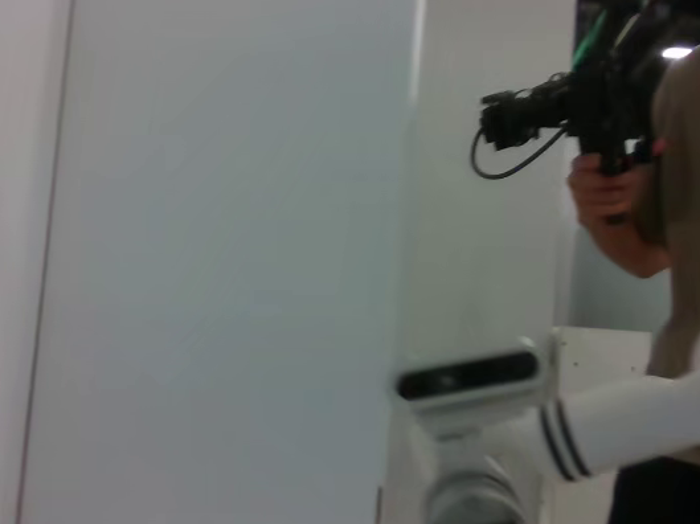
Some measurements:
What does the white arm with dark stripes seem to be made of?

Plastic or painted metal

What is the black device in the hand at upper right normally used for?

It looks like a camera, which is used for taking photos or recording video.

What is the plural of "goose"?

Geese

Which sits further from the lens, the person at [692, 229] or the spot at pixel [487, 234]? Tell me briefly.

That would be the spot at pixel [487, 234].

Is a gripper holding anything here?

No gripper fingers can be seen clearly, and nothing appears to be held by one.

